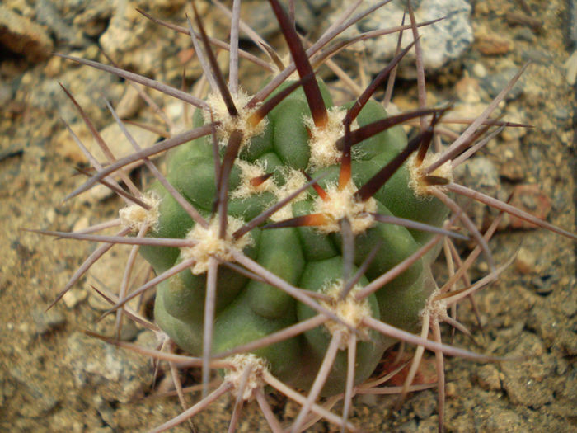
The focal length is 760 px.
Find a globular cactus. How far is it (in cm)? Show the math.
Position in the image: (293, 242)
Edges: (157, 289), (437, 200)
Size in the image = √((437 - 157)² + (289 - 200)²) = 294 px
Actual size ≈ 5.8 cm
Depth = focal length · actual size / size in the image = 760 · 5.8 / 294 = 15.0 cm
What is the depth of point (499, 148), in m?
0.209
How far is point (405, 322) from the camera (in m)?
0.160
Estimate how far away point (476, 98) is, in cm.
21.5
